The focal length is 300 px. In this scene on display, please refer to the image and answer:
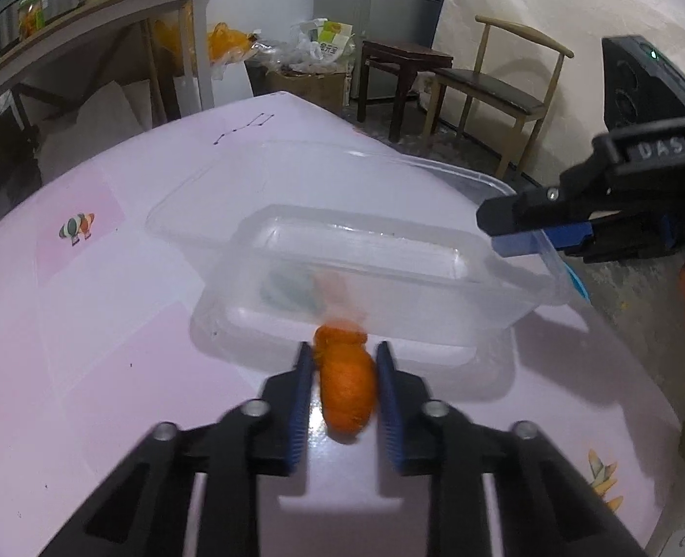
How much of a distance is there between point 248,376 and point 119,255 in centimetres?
13.3

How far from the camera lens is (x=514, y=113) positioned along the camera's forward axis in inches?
29.68

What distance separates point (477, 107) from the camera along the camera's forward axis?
124.6cm

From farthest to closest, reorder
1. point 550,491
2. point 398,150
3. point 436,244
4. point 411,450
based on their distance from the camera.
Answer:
1. point 398,150
2. point 436,244
3. point 411,450
4. point 550,491

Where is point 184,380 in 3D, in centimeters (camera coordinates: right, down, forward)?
(-7.4, 4.7, 12.1)

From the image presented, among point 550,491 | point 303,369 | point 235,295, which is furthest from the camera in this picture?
point 235,295

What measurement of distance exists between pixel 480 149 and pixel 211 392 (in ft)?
5.33

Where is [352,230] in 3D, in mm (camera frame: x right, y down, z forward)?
(7, -30, 189)

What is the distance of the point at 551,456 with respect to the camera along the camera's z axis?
0.05 metres

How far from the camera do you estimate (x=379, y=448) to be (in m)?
0.11

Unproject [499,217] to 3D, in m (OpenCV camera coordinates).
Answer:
(0.071, -0.028, 0.122)

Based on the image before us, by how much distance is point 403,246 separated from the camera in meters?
0.18

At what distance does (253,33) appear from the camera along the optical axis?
4.222 feet

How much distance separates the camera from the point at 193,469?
0.197ft

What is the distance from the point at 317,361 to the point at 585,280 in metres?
1.17

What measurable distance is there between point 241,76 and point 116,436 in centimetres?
157.3

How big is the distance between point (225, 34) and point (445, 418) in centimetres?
172.6

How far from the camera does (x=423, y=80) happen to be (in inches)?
40.37

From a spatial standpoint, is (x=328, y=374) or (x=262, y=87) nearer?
(x=328, y=374)

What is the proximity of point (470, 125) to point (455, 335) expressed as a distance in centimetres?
159.7

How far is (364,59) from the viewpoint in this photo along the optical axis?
1118mm

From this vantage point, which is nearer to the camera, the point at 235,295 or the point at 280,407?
the point at 280,407

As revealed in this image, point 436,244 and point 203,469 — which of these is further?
point 436,244
